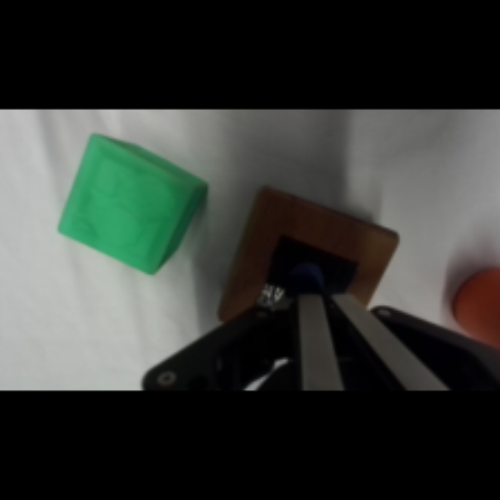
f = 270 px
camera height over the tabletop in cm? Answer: 19.4
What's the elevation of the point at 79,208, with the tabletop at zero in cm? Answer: 5.3
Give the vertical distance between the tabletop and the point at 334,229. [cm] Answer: 3.8
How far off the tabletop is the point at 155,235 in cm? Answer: 5.2
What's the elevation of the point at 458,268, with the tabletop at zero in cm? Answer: 0.0
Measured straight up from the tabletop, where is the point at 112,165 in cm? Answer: 5.3
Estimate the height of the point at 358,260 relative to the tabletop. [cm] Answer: 3.8
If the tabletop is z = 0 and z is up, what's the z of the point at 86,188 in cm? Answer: 5.3
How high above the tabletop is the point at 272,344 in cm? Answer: 9.6
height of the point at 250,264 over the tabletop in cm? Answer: 3.7
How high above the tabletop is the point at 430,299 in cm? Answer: 0.0
